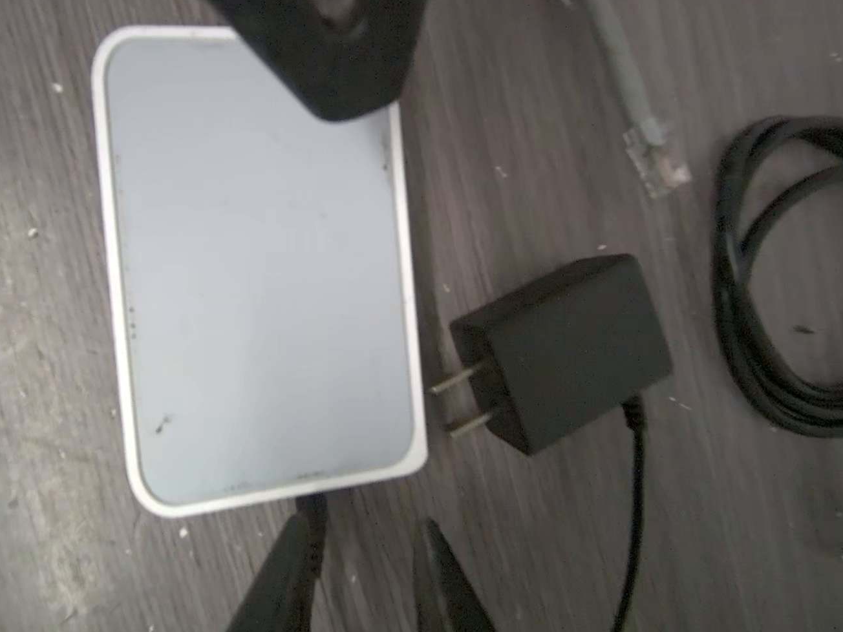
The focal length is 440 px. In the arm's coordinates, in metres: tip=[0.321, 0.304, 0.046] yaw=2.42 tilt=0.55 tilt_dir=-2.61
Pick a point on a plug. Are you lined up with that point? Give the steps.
Plug: at (564, 348)
Going straight down, the gripper lands at: (336, 481)
Offset right in the image ≈ 0.056 m
Offset up in the image ≈ 0.038 m
Image right, in the arm's axes = (cos(yaw), sin(yaw)) = (cos(2.42), sin(2.42)) = (-0.751, 0.661)
Image up, in the arm's axes = (-sin(yaw), cos(yaw)) = (-0.661, -0.751)
Move = offset right × image right + offset up × image up = 0.056 × (-0.751, 0.661) + 0.038 × (-0.661, -0.751) = (-0.067, 0.008) m
Target = tip + move = (0.321, 0.304) + (-0.067, 0.008) = (0.254, 0.312) m
Length of the move = √((-0.067)² + 0.008²) = 0.067 m
Lined up (within 0.02 m)? 0.067 ≥ 0.02, so no
